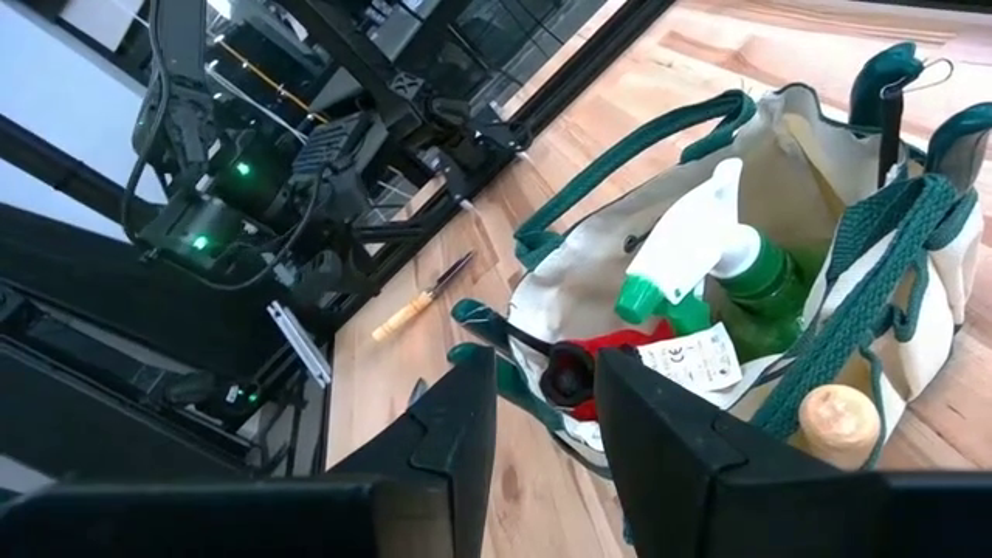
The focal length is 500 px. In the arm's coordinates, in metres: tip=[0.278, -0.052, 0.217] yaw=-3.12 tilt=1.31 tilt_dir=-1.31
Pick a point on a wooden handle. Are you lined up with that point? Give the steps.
Wooden handle: at (837, 419)
Where the gripper would land if lowered straight down: below the image
Gap right in the image ≈ 0.041 m
Gap up in the image ≈ -0.007 m (measured parallel to the ground, though from here the point appears above the landing spot)
Image right, in the arm's axes = (cos(yaw), sin(yaw)) = (cos(-3.12), sin(-3.12)) = (-1.000, -0.022)
Image up, in the arm's axes = (-sin(yaw), cos(yaw)) = (0.022, -1.000)
Move = gap right · image right + gap up · image up = 0.041 · (-1.000, -0.022) + (-0.007) · (0.022, -1.000) = (-0.041, 0.006) m
Target = tip + move = (0.278, -0.052) + (-0.041, 0.006) = (0.237, -0.046) m
Distance to move = √((-0.041)² + 0.006²) = 0.041 m
Lined up (within 0.02 m)? 0.041 ≥ 0.02, so no
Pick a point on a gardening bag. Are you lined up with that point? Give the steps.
Gardening bag: at (853, 296)
Where the gripper would land if lowered straight down: below the image
Gap right in the image ≈ 0.059 m
Gap up in the image ≈ 0.034 m
Image right, in the arm's axes = (cos(yaw), sin(yaw)) = (cos(-3.12), sin(-3.12)) = (-1.000, -0.022)
Image up, in the arm's axes = (-sin(yaw), cos(yaw)) = (0.022, -1.000)
Move = gap right · image right + gap up · image up = 0.059 · (-1.000, -0.022) + 0.034 · (0.022, -1.000) = (-0.058, -0.035) m
Target = tip + move = (0.278, -0.052) + (-0.058, -0.035) = (0.220, -0.087) m
Distance to move = √((-0.058)² + (-0.035)²) = 0.068 m
Lined up (within 0.02 m)? 0.068 ≥ 0.02, so no
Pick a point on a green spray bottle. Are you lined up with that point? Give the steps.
Green spray bottle: at (729, 264)
Where the gripper would land if lowered straight down: below the image
Gap right in the image ≈ 0.030 m
Gap up in the image ≈ 0.100 m
Image right, in the arm's axes = (cos(yaw), sin(yaw)) = (cos(-3.12), sin(-3.12)) = (-1.000, -0.022)
Image up, in the arm's axes = (-sin(yaw), cos(yaw)) = (0.022, -1.000)
Move = gap right · image right + gap up · image up = 0.030 · (-1.000, -0.022) + 0.100 · (0.022, -1.000) = (-0.028, -0.101) m
Target = tip + move = (0.278, -0.052) + (-0.028, -0.101) = (0.250, -0.153) m
Distance to move = √((-0.028)² + (-0.101)²) = 0.105 m
Lined up (within 0.02 m)? 0.105 ≥ 0.02, so no
